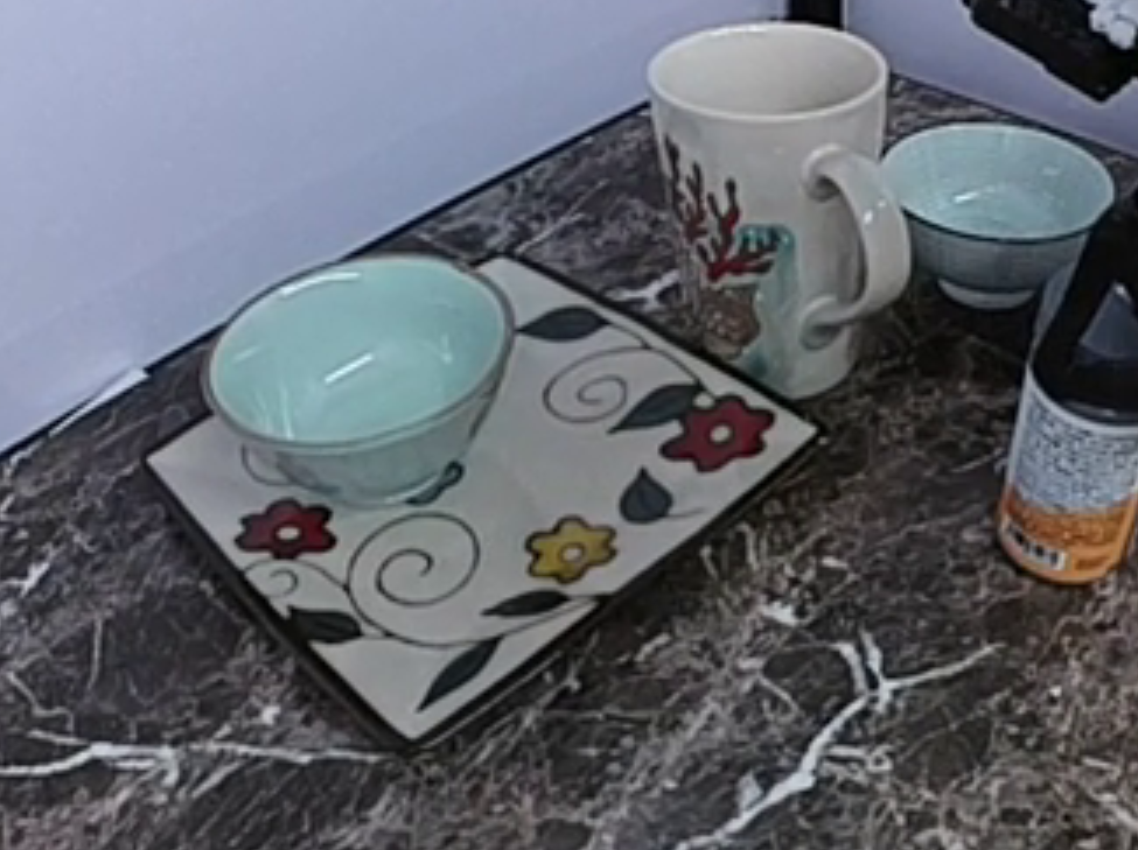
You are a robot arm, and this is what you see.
Prompt: What's the distance from my viewpoint to the mug @ (782, 320)?
[a] 8.6 inches [b] 18.7 inches
Response: b

Prompt: Guess the length of the mug @ (782, 320).
[a] 13.9 inches [b] 9.2 inches [c] 20.9 inches [d] 6.1 inches
Response: d

